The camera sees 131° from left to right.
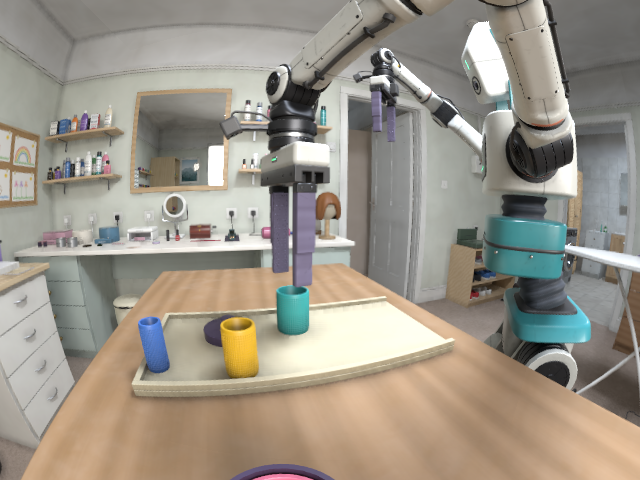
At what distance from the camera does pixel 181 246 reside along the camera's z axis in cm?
151.3

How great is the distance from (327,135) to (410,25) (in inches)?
49.50

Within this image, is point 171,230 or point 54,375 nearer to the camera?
point 54,375

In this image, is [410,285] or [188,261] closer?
[188,261]

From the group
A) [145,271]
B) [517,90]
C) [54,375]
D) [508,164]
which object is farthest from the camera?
[145,271]

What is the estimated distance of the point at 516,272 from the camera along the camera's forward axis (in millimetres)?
467

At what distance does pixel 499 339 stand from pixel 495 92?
70.0 cm

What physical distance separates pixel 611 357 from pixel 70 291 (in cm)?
392.7

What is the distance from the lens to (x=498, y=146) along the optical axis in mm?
444

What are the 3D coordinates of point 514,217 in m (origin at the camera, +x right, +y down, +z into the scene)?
(0.430, -0.050, 0.516)

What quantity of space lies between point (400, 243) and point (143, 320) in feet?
9.384

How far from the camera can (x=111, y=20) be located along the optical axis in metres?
1.317

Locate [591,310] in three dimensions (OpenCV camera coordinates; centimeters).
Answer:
(309.3, 80.3, 205.0)

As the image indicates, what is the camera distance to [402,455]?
0.175m

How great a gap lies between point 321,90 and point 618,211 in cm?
576.2

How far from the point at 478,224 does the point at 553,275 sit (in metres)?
2.890

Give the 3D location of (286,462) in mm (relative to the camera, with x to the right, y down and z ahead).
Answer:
(-26, 175, 171)

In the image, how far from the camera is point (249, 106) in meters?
1.858

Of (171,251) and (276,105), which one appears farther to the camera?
(171,251)

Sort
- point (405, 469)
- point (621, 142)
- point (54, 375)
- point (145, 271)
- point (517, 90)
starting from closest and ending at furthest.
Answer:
point (405, 469) < point (517, 90) < point (54, 375) < point (145, 271) < point (621, 142)

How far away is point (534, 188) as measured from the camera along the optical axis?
411 mm

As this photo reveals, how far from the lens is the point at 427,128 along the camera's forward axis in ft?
8.352

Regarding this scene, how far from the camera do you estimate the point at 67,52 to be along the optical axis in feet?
4.376
